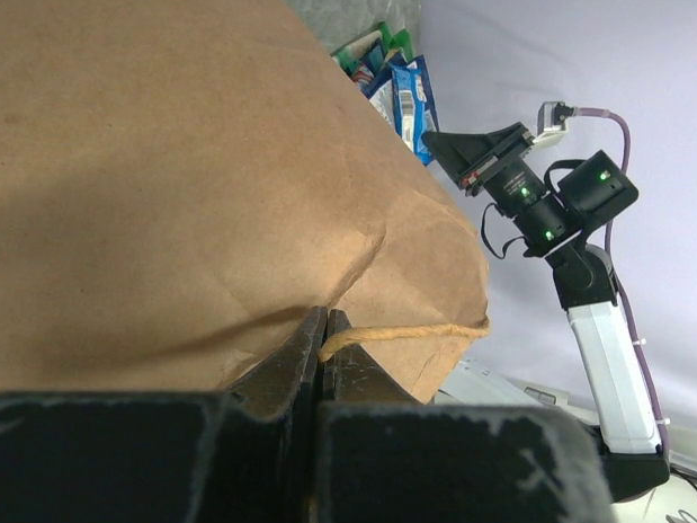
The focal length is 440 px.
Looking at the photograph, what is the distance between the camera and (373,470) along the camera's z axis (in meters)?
0.031

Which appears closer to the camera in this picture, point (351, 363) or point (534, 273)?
point (351, 363)

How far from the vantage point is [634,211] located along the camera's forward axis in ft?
2.294

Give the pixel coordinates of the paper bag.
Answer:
[158, 159]

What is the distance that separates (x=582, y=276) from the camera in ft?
1.649

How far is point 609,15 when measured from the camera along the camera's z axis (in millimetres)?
619

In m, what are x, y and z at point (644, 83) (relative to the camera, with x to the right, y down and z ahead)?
(0.424, -0.254, 0.626)

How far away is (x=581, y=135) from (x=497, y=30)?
21.6cm

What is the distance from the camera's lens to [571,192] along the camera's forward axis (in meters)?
0.499

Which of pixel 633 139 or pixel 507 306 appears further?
pixel 507 306

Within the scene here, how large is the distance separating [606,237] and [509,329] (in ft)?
0.944

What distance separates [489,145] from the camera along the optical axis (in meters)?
0.543

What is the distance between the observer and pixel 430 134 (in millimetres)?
566

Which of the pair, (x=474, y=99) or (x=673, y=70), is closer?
(x=673, y=70)

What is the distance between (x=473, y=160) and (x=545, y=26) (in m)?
0.300

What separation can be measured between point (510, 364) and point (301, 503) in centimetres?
96.2

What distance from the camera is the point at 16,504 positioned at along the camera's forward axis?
3.1 cm

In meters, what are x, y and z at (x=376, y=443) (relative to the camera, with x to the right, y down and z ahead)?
(0.002, 0.014, 0.033)
